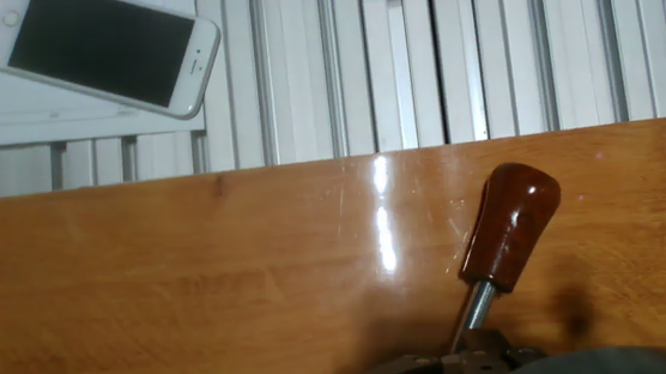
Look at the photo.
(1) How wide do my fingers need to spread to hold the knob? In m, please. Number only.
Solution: 0.037
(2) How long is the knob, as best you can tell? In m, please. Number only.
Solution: 0.069
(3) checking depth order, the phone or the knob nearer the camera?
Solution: knob
